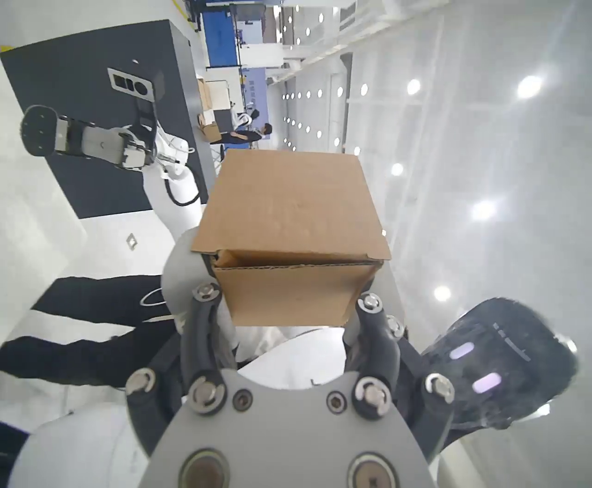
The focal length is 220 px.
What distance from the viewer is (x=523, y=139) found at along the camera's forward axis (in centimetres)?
381.1

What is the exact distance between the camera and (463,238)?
5306 millimetres

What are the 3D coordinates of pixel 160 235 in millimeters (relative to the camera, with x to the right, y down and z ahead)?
(-1462, -119, 2482)

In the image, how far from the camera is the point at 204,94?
172.6 cm

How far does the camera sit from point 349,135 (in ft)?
23.491

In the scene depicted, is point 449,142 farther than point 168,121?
Yes

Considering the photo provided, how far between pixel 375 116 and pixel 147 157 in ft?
26.291

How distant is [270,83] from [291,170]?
8328 mm

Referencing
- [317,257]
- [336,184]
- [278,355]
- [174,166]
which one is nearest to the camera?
[317,257]

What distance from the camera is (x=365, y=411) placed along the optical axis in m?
0.056

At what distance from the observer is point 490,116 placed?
4309 mm

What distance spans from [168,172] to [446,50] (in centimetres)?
746.9

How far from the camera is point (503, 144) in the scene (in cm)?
422.1

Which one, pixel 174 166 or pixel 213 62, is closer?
pixel 174 166

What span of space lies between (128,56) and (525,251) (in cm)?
611.3

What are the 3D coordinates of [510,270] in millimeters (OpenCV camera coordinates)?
(4481, 489, 4178)

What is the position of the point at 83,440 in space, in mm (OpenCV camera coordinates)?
(-311, 294, 295)

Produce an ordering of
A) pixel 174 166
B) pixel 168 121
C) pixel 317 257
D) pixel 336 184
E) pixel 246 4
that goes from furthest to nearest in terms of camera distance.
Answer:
pixel 246 4
pixel 168 121
pixel 174 166
pixel 336 184
pixel 317 257

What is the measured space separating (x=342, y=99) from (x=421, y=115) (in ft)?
7.833

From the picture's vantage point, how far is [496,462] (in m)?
3.692

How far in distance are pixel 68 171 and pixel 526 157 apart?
252.66 inches

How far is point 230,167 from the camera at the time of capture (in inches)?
4.78

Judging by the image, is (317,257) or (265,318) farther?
(265,318)
